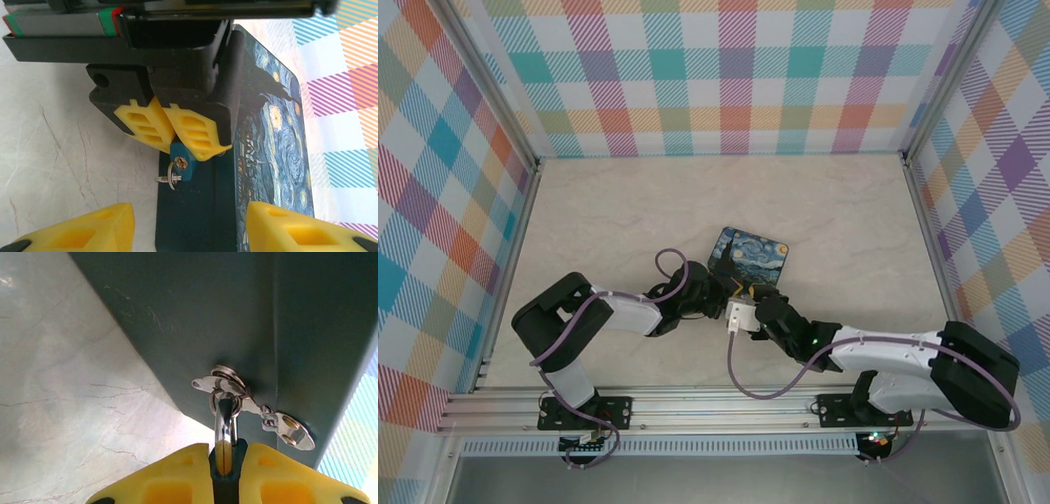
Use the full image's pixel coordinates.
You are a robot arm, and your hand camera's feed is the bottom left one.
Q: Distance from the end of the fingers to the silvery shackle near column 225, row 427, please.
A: 0.4 in from the fingertips.
